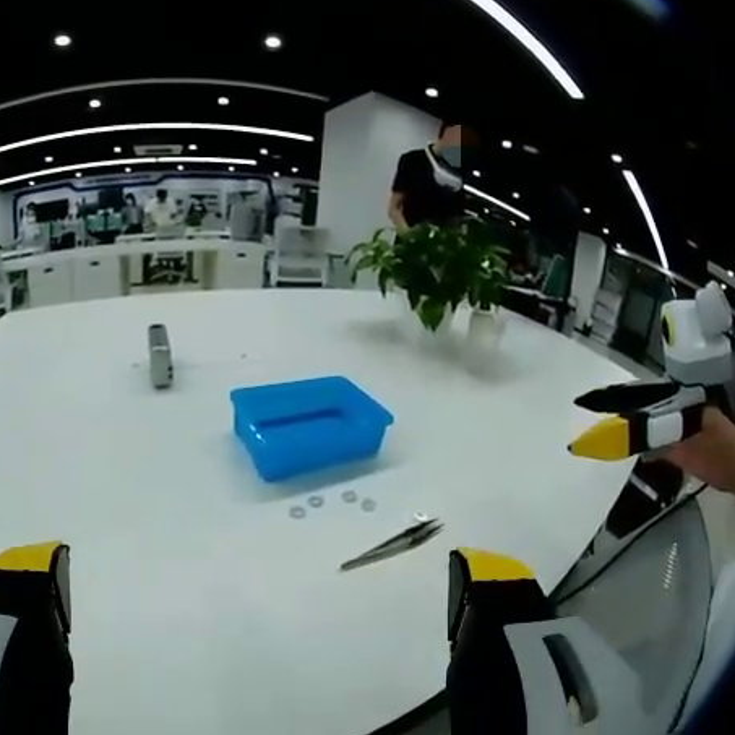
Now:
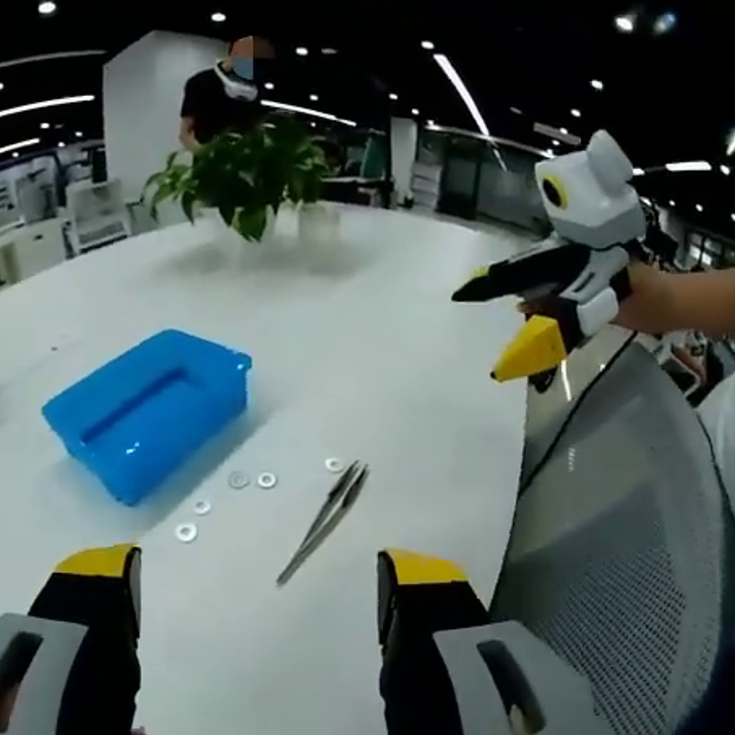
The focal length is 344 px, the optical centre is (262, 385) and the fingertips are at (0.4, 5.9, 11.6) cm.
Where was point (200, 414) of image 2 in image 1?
[340, 444]
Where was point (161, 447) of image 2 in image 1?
[303, 454]
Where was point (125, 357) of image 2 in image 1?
[301, 383]
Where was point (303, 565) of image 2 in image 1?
[365, 566]
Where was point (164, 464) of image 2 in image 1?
[301, 466]
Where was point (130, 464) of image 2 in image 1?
[277, 456]
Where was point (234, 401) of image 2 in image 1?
[369, 444]
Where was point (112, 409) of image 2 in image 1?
[278, 416]
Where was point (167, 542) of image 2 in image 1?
[282, 514]
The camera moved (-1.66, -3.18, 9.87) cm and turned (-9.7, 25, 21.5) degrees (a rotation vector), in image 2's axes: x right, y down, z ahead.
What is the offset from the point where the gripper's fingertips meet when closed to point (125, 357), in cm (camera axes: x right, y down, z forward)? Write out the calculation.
Match in image 1: (301, 383)
Lens distortion: too large to triangulate
Estimated depth: about 32.6 cm
Right of the camera: about -13.8 cm
Down from the camera: about -2.8 cm
Offset = (right, down, depth) - fingertips = (-13.8, -2.8, 32.6) - (0.4, 5.9, 11.6) = (-14.2, -8.7, 21.0) cm
Between the fingers? no
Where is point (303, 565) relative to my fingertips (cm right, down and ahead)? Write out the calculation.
Match in image 1: (365, 566)
Lens distortion: significant, but it mostly cancels in the depth
With the camera's turn undone = (365, 566) rotated by (9.7, -25, -21.5) degrees = (255, 472)
Disparity in y = 472 - 565 = -93 px
Pixels from centre = 472 - 385 = 87 px
Depth = (focal length * move down - pixels from centre * move ahead) / disparity = (344 * (-3.18) - 87 * 9.87) / (-93) = (-1093.92 - 858.69) / (-93) = -1952.61 / (-93) = 21.0 cm
Right of the camera: about 2.8 cm
Down from the camera: about 12.2 cm
Offset = (right, down, depth) - fingertips = (2.8, 12.2, 21.0) - (0.4, 5.9, 11.6) = (2.4, 6.3, 9.4) cm
Between the fingers? no
